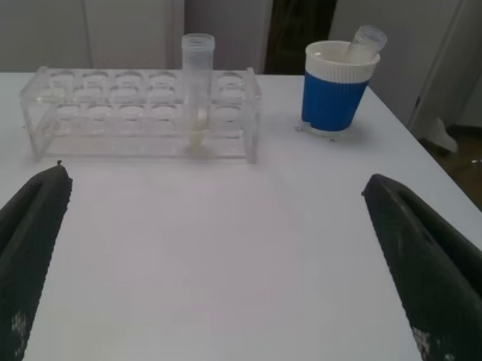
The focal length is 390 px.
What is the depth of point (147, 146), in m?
0.425
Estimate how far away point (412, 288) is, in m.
0.096
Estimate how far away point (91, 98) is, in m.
0.388
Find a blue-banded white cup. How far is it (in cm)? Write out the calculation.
Location: (337, 78)
Opposite edges: (337, 130), (344, 42)
Size in pixels = sqrt((344 - 337)^2 + (130 - 42)^2) = 88 px
Actual size: about 10.0 cm
Distance = focal length * actual size / size in pixels = 390 * 10.0 / 88 = 44.3 cm
